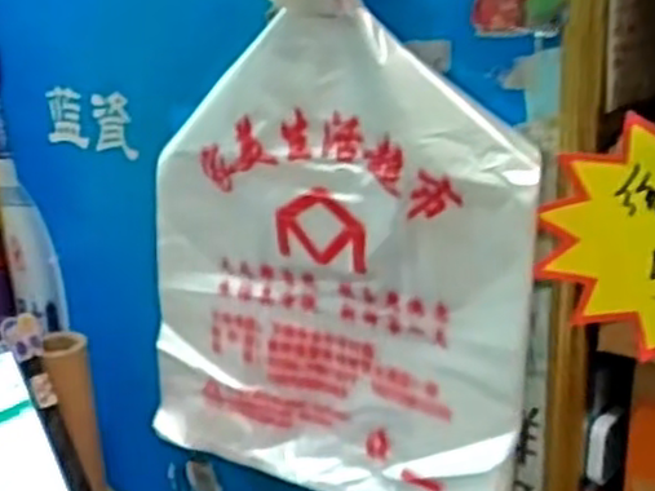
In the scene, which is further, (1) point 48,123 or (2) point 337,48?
(1) point 48,123

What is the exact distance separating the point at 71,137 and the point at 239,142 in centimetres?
24.0

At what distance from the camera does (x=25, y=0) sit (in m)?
0.802

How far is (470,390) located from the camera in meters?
0.578

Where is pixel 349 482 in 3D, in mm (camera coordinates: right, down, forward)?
(16, 170, 644)

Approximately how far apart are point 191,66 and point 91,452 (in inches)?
12.96

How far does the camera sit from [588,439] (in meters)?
0.613

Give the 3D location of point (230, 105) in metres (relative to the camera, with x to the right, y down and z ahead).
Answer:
(-0.069, -0.099, 0.634)

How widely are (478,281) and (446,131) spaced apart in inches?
3.77

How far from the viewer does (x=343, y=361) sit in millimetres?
643

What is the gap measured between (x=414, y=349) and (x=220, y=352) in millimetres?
168

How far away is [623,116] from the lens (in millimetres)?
515

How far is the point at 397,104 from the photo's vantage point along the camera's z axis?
55.2cm

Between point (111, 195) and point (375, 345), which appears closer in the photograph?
point (375, 345)

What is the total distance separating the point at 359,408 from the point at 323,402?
0.107 feet

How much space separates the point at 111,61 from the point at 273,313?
26.4 cm

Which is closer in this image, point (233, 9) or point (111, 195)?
point (233, 9)

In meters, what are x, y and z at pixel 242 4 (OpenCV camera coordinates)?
(-0.061, -0.172, 0.637)

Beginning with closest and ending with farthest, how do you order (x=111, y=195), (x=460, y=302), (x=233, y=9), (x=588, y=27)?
(x=588, y=27)
(x=460, y=302)
(x=233, y=9)
(x=111, y=195)

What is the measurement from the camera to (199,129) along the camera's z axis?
0.655 metres

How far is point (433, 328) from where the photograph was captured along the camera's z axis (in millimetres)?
591

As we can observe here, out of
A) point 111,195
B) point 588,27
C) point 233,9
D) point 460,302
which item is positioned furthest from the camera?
point 111,195

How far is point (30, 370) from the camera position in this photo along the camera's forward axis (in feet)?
2.270
